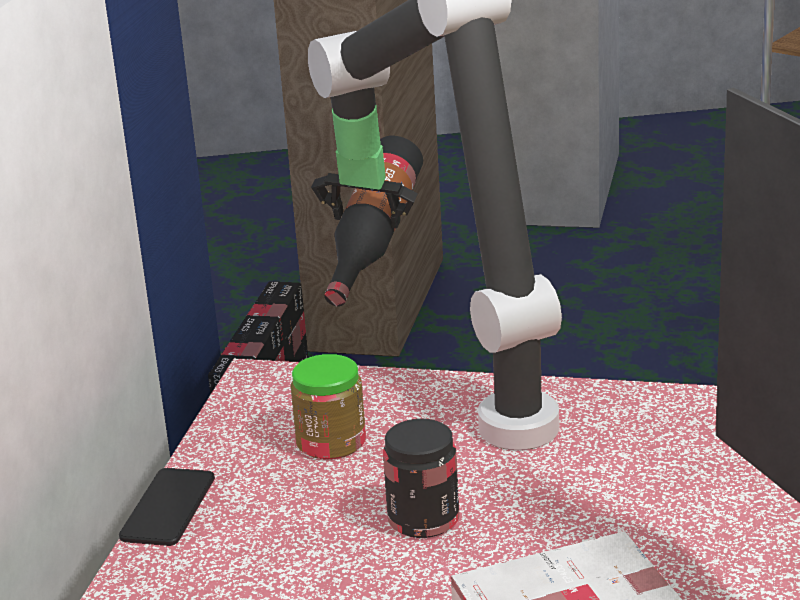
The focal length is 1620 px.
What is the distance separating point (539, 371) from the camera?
6.373 feet

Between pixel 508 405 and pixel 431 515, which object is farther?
pixel 508 405

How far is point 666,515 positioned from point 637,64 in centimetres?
325.2

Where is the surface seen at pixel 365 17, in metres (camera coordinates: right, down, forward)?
(-0.071, -0.579, 3.321)

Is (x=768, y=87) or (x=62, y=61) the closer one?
(x=62, y=61)

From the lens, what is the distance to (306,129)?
346.3 centimetres

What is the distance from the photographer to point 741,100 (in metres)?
1.489

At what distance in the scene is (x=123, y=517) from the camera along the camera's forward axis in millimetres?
2157

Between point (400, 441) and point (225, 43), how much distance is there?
3.131m

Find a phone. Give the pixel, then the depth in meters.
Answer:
[167, 507], 1.871 meters

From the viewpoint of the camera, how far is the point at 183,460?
197.6cm

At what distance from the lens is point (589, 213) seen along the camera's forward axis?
4222 millimetres

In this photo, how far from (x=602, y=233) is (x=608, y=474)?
2.362 m

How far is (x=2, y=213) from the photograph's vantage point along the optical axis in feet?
5.824

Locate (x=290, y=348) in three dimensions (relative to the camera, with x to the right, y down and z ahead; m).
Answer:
(-0.236, 0.104, 3.489)

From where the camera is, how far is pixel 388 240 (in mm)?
2249

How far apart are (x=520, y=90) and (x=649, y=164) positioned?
2.164 ft

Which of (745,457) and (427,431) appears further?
(427,431)
